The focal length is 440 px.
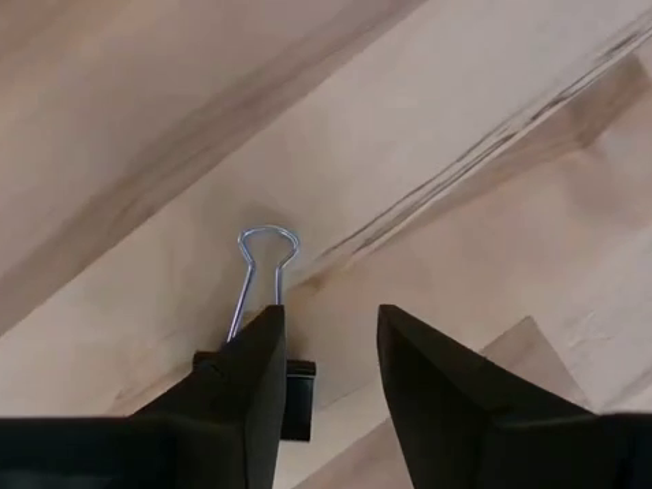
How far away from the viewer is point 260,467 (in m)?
0.071

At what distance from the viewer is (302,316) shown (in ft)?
0.393

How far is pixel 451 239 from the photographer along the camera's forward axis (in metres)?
0.122

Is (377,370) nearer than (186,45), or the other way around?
(186,45)

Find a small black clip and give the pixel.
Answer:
(290, 385)

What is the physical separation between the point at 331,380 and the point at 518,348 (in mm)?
54

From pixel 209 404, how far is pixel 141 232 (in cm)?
6.5

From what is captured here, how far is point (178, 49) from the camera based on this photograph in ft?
0.345

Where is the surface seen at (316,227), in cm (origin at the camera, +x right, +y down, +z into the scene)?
(-0.3, -0.4, 11.7)

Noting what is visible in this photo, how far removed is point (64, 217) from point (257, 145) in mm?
52

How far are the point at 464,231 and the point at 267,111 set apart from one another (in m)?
0.061

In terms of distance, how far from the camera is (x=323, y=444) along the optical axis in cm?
12.7

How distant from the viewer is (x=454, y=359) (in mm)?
76

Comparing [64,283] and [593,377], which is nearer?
[64,283]

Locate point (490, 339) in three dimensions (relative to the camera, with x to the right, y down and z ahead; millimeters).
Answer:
(46, 27, 128)

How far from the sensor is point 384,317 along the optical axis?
98 millimetres

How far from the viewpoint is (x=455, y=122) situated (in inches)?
4.62

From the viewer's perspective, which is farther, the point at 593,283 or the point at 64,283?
the point at 593,283
